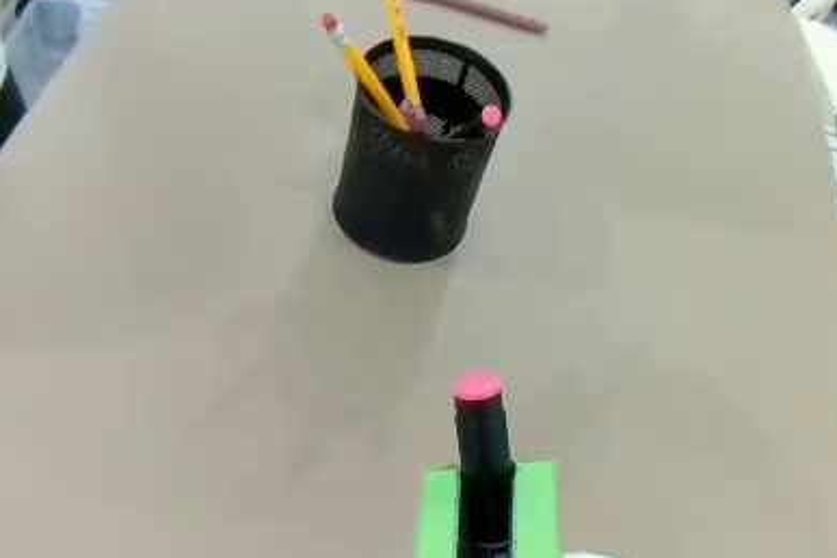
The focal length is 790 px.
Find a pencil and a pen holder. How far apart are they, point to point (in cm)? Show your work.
Pencil: pixel (375, 85), depth ≈ 38.4 cm
Pen holder: pixel (407, 182), depth ≈ 40.1 cm
Gap in the image plane ≈ 5.0 cm
Depth gap = 40.1 − 38.4 = 1.7 cm
Distance = √(gap in the image plane² + depth gap²) = √(5.0² + 1.7²) = 5.3 cm
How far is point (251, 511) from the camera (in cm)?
34.9
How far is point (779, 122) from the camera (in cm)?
64.6
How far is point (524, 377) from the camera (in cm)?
43.1
